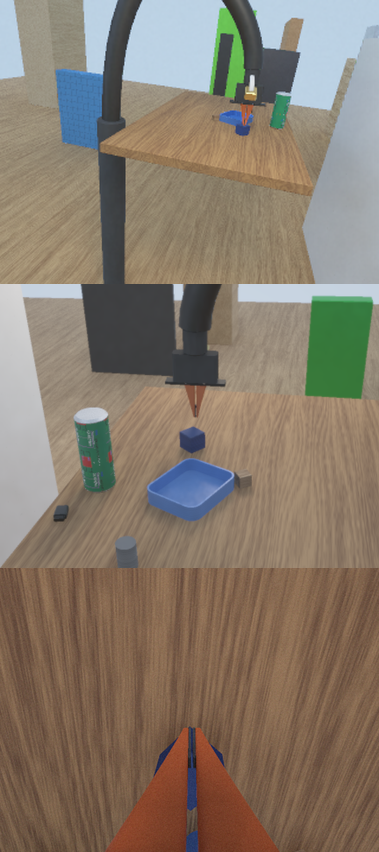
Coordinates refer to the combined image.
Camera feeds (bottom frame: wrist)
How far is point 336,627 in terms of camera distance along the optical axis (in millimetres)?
133

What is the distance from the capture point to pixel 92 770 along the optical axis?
17.9 cm

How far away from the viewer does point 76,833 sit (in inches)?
8.16

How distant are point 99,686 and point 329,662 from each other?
0.153m

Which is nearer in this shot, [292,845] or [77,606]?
[77,606]

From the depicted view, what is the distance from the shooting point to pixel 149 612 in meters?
0.133

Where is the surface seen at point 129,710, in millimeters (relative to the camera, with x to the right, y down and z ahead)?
(-43, 0, 158)

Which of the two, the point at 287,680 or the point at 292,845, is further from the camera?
the point at 292,845

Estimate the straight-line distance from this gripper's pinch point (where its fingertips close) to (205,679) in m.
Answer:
0.048

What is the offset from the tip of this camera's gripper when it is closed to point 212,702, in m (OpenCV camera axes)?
(0.015, -0.017, 0.041)

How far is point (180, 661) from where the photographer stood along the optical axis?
5.67 inches

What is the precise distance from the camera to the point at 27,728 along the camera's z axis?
0.547 feet

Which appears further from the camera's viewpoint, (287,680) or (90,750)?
(90,750)

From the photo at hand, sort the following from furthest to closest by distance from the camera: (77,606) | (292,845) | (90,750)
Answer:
1. (292,845)
2. (90,750)
3. (77,606)

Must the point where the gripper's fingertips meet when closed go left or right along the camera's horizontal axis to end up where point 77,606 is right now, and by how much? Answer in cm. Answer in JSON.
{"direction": "left", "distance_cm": 6.9}

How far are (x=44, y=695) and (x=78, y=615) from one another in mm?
63

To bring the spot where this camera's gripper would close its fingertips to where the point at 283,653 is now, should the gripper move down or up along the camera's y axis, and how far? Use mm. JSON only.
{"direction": "up", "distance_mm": 47}

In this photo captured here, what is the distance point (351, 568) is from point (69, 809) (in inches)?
10.60

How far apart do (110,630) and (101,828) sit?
0.579 ft

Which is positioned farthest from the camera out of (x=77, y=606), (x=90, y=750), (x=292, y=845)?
(x=292, y=845)

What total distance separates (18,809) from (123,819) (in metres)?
0.095

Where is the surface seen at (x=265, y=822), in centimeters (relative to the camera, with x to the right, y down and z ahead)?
(6.7, 10.0, 19.4)

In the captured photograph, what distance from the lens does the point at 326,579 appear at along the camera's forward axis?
124 millimetres

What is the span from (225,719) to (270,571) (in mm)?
94

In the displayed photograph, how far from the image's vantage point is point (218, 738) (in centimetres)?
16.4

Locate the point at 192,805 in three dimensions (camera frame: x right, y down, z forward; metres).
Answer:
(0.002, 0.063, 0.145)

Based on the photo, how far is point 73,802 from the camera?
19.3 cm
